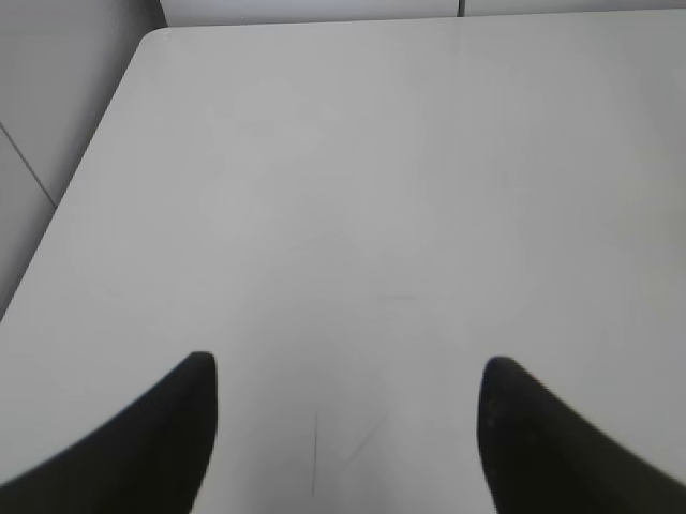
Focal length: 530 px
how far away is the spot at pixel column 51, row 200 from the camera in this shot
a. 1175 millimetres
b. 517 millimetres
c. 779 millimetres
b

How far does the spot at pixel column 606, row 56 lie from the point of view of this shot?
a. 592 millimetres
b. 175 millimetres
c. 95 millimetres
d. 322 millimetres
a

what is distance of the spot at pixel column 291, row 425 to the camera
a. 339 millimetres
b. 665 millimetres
a

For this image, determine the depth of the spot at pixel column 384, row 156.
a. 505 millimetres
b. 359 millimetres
a

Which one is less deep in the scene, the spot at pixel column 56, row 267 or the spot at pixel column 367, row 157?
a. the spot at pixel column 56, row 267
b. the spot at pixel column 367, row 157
a

